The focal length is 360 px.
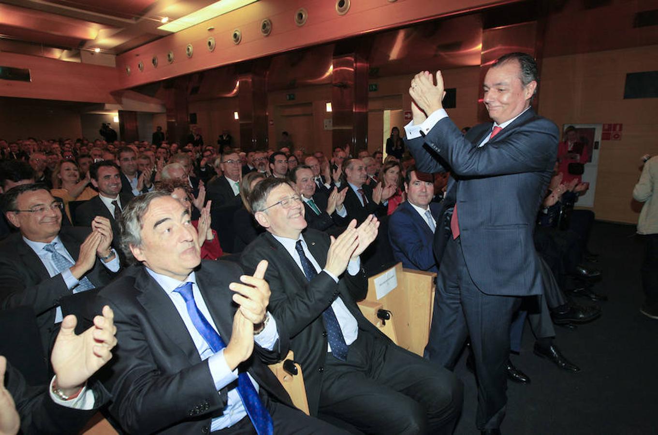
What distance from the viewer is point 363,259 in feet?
8.71

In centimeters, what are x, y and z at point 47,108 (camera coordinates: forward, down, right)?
(1664, -500, -1286)

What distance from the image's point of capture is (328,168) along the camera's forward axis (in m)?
5.42

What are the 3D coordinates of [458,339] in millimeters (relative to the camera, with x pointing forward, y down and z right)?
(1956, 652, 692)

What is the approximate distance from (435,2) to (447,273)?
17.4 ft

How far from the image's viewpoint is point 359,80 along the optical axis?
25.0 ft

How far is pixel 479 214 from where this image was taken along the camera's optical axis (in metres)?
1.66

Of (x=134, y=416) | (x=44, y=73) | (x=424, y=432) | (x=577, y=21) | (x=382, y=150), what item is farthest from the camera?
(x=44, y=73)

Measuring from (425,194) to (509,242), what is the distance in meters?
1.07

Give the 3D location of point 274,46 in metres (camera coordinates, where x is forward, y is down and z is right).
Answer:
(8.54, -4.00, -1.28)

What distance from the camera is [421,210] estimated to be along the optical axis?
2.72 meters

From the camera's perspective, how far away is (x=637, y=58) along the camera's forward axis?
21.1 ft

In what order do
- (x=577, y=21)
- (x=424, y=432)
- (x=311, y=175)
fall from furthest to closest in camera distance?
(x=577, y=21)
(x=311, y=175)
(x=424, y=432)

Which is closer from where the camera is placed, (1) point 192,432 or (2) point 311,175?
(1) point 192,432

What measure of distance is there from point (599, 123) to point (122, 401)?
8619 millimetres

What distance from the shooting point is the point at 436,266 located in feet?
9.03

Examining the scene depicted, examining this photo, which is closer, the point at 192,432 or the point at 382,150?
the point at 192,432

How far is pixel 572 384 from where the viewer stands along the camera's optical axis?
249 centimetres

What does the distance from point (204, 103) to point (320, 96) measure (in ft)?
22.3

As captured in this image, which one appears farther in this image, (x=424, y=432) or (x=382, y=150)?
(x=382, y=150)

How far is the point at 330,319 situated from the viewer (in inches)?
69.2

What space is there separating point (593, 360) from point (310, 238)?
2431mm

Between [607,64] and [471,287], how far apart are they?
7420 mm
